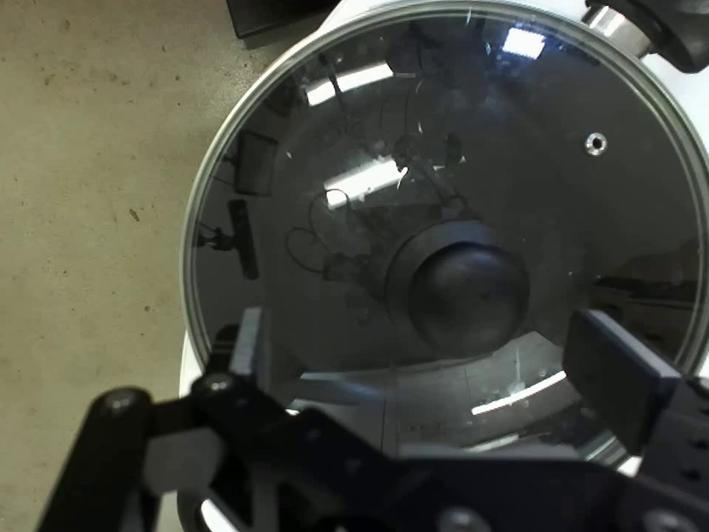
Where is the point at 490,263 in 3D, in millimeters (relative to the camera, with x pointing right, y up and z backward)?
(50, 1, -204)

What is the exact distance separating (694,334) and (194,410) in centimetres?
23.6

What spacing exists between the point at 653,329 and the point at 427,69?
0.163m

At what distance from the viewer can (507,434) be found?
31.1 cm

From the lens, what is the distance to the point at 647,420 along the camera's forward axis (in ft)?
0.428

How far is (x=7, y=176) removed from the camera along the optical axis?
42.26 inches

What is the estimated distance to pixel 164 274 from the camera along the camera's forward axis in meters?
1.119

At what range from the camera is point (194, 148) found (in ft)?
3.513

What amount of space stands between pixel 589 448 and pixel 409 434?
0.094 metres

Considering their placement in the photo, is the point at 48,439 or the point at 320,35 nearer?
the point at 320,35

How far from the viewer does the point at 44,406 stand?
1164 millimetres

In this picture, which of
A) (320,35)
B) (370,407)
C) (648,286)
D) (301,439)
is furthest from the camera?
(370,407)

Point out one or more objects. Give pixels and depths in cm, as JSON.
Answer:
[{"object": "knob", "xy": [468, 296], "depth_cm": 20.3}]

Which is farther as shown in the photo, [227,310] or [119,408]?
[227,310]

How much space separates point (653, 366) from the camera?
0.434 ft

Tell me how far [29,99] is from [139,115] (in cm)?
22.7

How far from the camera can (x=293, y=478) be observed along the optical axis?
0.285 ft

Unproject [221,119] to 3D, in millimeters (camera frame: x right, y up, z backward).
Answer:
(-266, 292, -1062)
